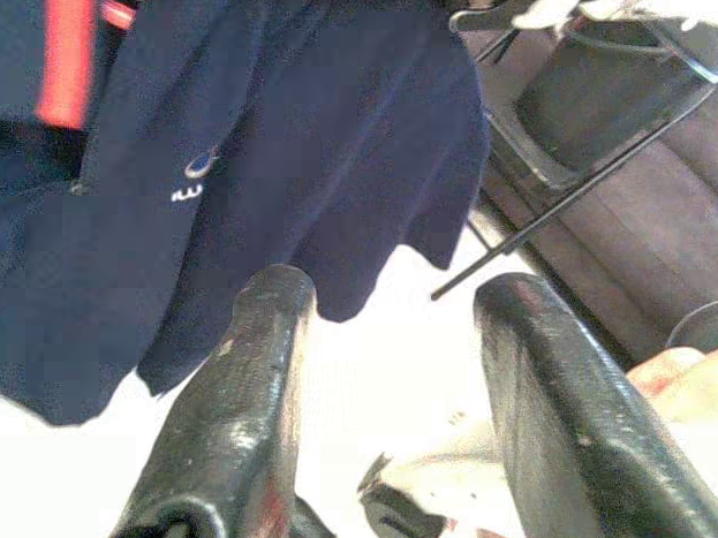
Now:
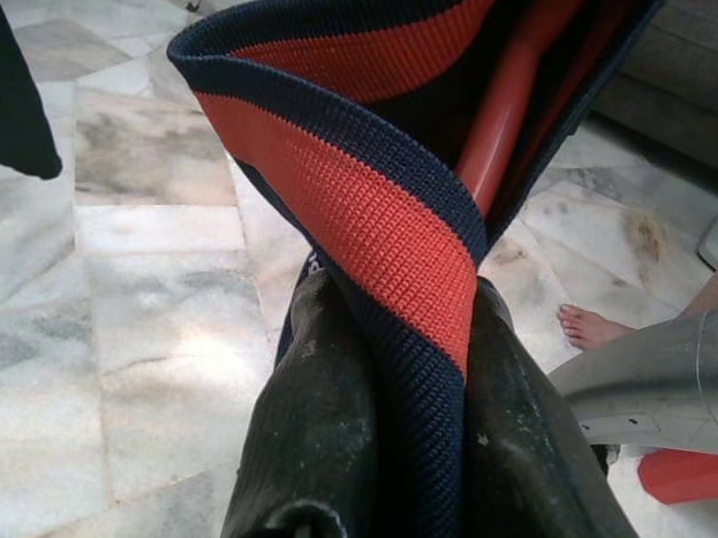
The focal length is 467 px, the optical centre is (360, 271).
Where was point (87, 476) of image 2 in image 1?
out of view
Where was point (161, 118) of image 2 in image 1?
hidden
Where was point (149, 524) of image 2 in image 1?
out of view
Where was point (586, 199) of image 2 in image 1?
hidden
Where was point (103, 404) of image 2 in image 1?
out of view
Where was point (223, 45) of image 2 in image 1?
moved
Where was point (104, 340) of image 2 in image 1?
out of view
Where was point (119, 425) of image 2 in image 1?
out of view
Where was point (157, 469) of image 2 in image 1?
out of view
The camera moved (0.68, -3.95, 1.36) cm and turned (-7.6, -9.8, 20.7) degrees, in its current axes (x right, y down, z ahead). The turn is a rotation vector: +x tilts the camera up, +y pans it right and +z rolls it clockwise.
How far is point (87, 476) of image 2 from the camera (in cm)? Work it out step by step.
In image 1: out of view, so can't triangulate
Depth by eye ≈ 66.1 cm
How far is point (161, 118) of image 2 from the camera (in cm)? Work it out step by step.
In image 1: hidden, so can't triangulate
Depth by eye ≈ 108.0 cm
